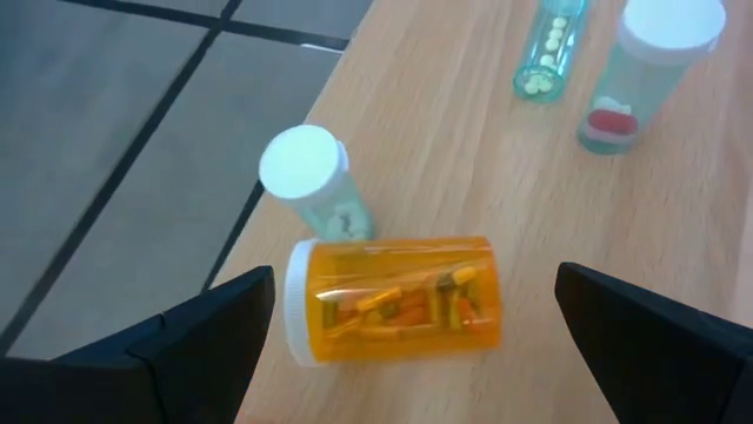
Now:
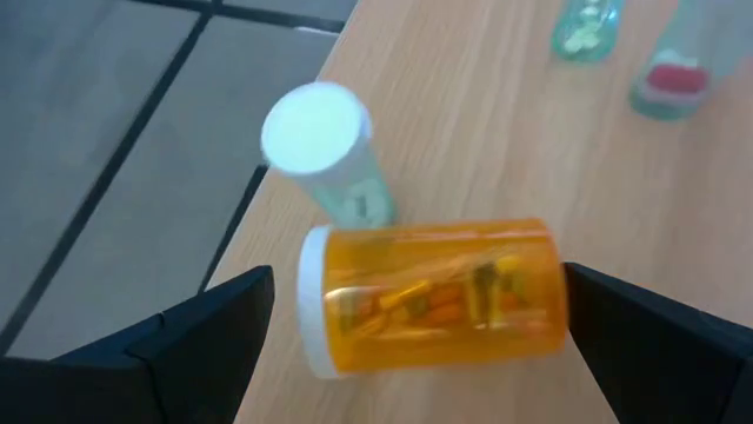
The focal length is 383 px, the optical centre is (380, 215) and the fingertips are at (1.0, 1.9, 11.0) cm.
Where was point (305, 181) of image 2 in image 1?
[293, 205]
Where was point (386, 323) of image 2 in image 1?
[362, 323]
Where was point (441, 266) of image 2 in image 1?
[410, 276]
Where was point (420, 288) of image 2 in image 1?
[392, 294]
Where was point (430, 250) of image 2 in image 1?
[400, 261]
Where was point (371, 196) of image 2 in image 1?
[353, 214]
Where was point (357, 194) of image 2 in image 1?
[340, 213]
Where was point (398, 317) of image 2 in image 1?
[372, 318]
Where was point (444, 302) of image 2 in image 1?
[410, 306]
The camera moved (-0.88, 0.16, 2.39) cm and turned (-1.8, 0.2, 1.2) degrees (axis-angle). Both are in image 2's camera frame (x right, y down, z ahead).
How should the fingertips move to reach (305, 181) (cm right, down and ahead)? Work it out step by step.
In image 1: (293, 205)
Lens distortion: small
Without the rotation = (293, 205) rotated by (1.8, -0.2, -1.2) degrees = (291, 195)
Parallax in x = 291 - 305 = -14 px
Pixels from centre = 291 - 380 = -89 px
Depth = (focal length * move right - pixels from centre * move ahead) / parallax = (383 * (-0.88) - (-89) * 2.39) / (-14) = (-337.04 - (-212.71)) / (-14) = -124.33 / (-14) = 8.9 cm
Right of the camera = (x - centre x) * depth / focal length = (305 - 380) * 8.9 / 383 = -1.7 cm
Down from the camera = (y - centre y) * depth / focal length = (181 - 215) * 8.9 / 383 = -0.8 cm
From the fingertips = (right, down, depth) - fingertips = (-1.7, -0.8, 8.9) - (1.0, 1.9, 11.0) = (-2.7, -2.7, -2.1) cm
Between the fingers? no
